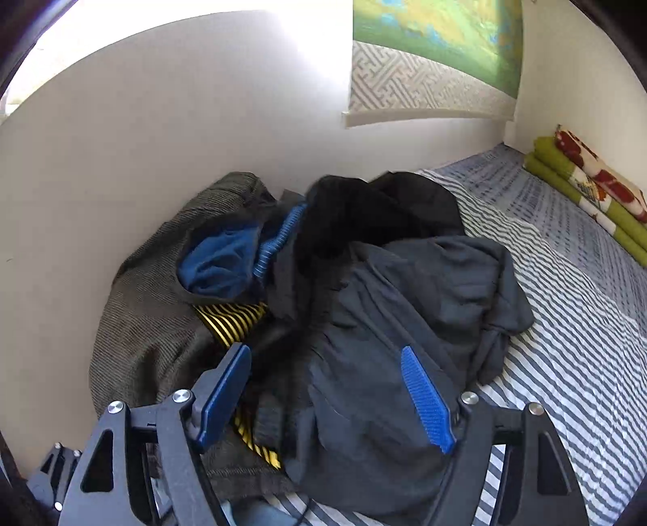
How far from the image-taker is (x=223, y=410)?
0.074m

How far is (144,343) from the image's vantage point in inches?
7.35

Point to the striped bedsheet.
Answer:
(566, 324)

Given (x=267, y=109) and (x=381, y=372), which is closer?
(x=381, y=372)

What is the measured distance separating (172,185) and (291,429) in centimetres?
34.7

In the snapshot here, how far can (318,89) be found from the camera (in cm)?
34.0

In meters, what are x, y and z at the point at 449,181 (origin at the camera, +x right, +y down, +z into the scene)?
(0.362, -0.281, 0.617)

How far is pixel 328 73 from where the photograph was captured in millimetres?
328

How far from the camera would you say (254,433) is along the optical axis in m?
0.192

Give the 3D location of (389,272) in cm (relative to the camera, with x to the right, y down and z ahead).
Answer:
(6.3, -0.6, 23.7)

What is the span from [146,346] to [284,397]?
139 millimetres

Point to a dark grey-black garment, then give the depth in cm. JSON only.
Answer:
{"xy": [404, 316], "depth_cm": 22.0}

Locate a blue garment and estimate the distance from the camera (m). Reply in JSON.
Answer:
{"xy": [218, 263], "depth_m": 0.240}

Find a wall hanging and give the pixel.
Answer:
(437, 53)

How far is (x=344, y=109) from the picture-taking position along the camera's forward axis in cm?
39.6

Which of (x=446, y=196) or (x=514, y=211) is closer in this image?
(x=446, y=196)

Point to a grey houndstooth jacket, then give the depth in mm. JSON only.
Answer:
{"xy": [150, 320], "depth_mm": 221}

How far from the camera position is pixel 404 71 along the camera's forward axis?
0.338 metres

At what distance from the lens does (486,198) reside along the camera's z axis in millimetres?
599

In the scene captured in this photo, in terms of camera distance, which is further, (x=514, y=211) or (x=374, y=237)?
(x=514, y=211)

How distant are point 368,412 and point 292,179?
0.396m

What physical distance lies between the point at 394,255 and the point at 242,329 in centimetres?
17.0
